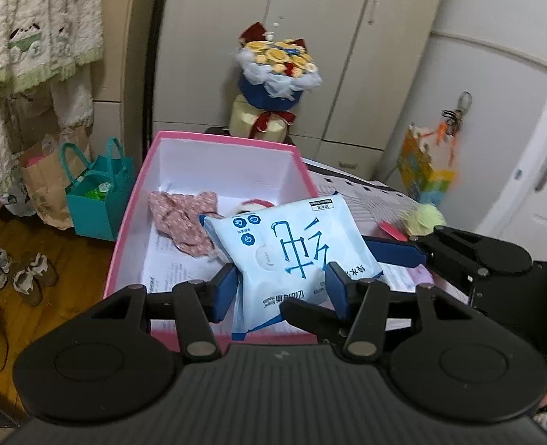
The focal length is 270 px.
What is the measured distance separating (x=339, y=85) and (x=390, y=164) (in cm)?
47.4

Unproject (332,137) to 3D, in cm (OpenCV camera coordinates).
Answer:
(26.1, -37.2, 114.6)

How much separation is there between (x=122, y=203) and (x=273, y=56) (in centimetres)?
76.0

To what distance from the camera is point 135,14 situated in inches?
29.27

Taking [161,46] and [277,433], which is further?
[161,46]

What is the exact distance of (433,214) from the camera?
0.42m

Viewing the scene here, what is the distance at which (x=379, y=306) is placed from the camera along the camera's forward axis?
0.277ft

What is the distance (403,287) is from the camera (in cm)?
36.2

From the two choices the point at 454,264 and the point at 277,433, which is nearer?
the point at 277,433

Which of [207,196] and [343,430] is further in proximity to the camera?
[207,196]

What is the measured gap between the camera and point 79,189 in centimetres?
81.7

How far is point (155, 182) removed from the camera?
36.3 cm

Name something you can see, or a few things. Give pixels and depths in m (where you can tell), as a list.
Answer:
- pink floral cloth [181,217]: 0.326 m
- green yarn ball [426,219]: 0.424 m
- red lid [391,232]
- flower bouquet [277,70]: 0.660 m
- pink box [218,140]: 0.374 m
- red cap [251,206]

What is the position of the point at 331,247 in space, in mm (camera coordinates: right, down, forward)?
(39, 17, 185)

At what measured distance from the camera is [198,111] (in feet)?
3.13

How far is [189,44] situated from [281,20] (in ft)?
1.10

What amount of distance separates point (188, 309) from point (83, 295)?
3.630 feet

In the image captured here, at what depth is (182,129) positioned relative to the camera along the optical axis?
3.244 feet
